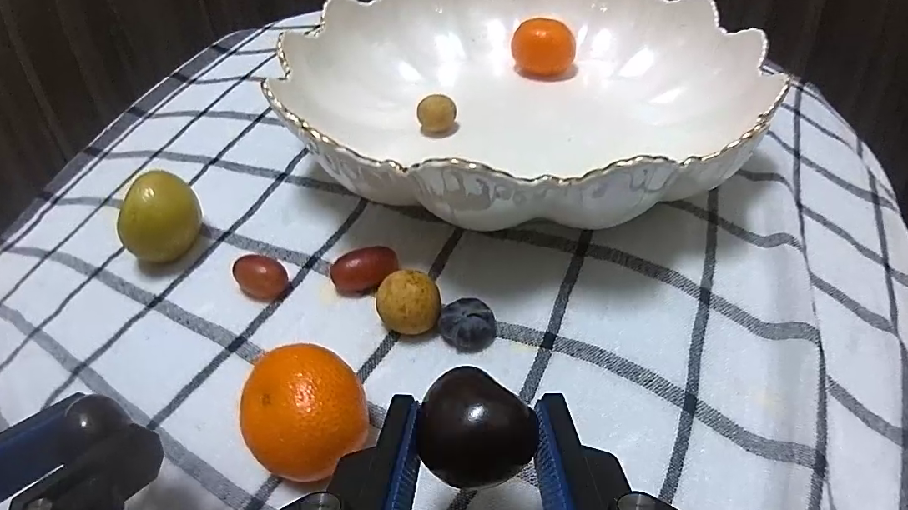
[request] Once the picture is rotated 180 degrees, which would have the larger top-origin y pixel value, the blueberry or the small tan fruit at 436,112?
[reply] the small tan fruit
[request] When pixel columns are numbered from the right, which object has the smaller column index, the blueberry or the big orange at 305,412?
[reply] the blueberry
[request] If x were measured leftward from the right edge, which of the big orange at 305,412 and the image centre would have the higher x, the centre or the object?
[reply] the object
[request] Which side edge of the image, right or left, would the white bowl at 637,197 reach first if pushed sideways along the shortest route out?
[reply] right
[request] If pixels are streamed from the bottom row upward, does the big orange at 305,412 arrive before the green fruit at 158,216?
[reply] yes
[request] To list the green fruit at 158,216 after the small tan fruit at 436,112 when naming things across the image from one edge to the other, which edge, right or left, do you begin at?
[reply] right
